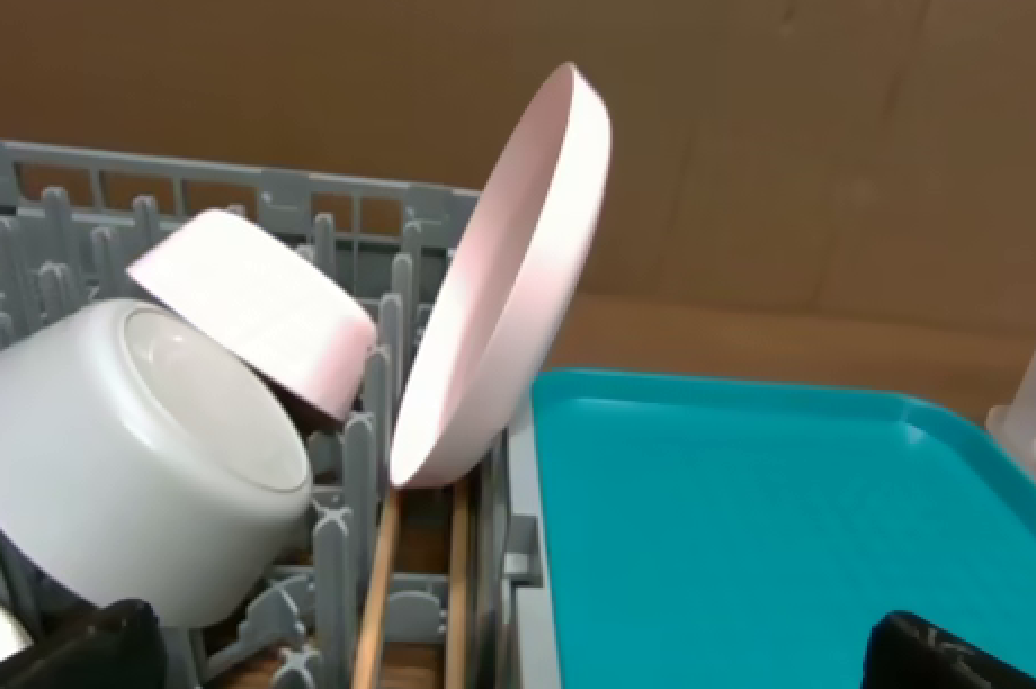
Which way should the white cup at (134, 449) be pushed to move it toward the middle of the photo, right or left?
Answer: right
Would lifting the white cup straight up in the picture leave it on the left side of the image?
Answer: yes
